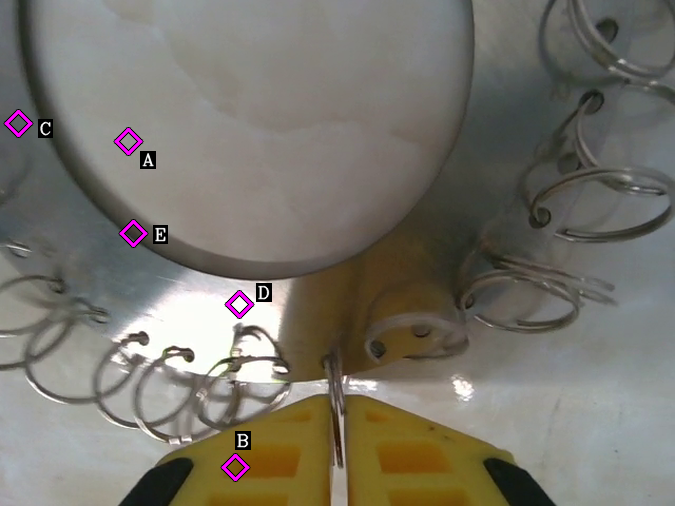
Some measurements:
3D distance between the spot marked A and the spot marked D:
0.043 meters
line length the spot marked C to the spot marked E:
0.033 meters
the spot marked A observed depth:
0.088 meters
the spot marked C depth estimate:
0.089 meters
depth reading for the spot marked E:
0.095 meters
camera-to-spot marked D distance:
0.099 meters
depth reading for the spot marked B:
0.066 meters
